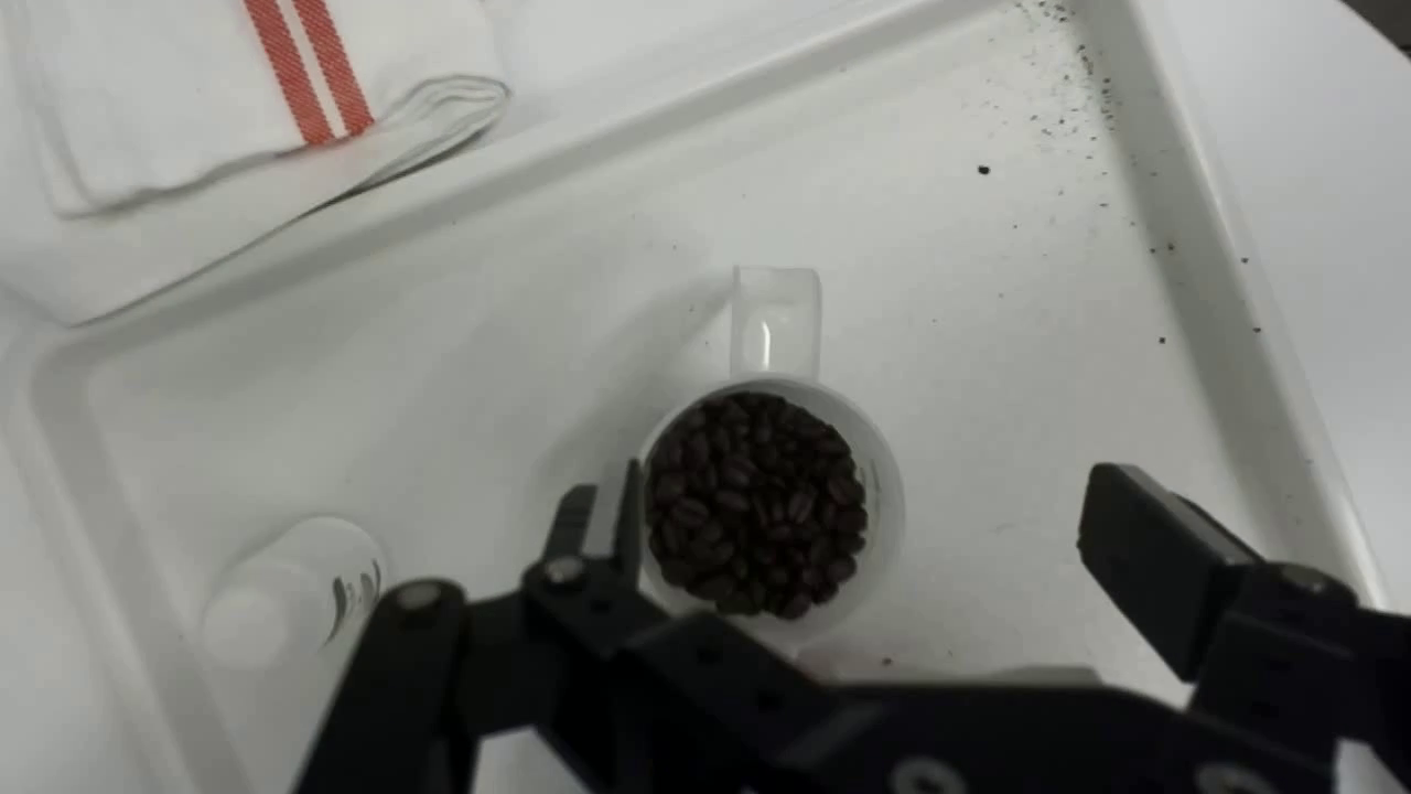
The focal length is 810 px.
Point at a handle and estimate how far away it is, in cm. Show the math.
Position in the image: (775, 319)
Endpoints: (731, 323), (822, 326)
Span in pixels = √((822 − 731)² + (326 − 323)²) = 91 px
Physical span ≈ 3.6 cm
Distance from the camera = focal length × physical span / span in pixels = 810 × 3.6 / 91 = 32.0 cm
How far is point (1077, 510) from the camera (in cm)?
32.5
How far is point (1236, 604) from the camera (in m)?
0.110
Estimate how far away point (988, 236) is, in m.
0.325
